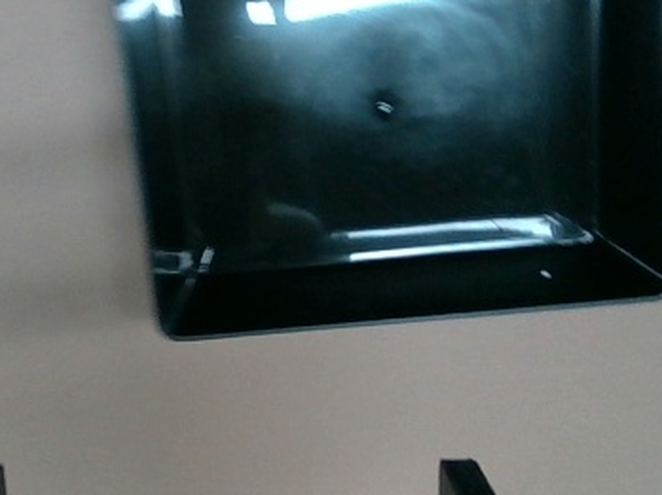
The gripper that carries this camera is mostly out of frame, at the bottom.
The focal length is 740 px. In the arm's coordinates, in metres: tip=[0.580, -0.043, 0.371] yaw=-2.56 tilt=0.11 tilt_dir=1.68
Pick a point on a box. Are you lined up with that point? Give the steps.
Box: pixel (401, 110)
Spot straight below the gripper: (278, 176)
Gap right in the picture ≈ 0.088 m
Gap up in the picture ≈ 0.047 m
Picture right, in the arm's axes = (cos(yaw), sin(yaw)) = (cos(-2.56), sin(-2.56)) = (-0.836, -0.549)
Picture up, in the arm's axes = (-sin(yaw), cos(yaw)) = (0.549, -0.836)
Move = gap right × picture right + gap up × picture up = 0.088 × (-0.836, -0.549) + 0.047 × (0.549, -0.836) = (-0.048, -0.088) m
New position = tip + move = (0.580, -0.043) + (-0.048, -0.088) = (0.532, -0.131) m
Length of the move = √((-0.048)² + (-0.088)²) = 0.100 m
Lined up (within 0.02 m)? 0.100 ≥ 0.02, so no
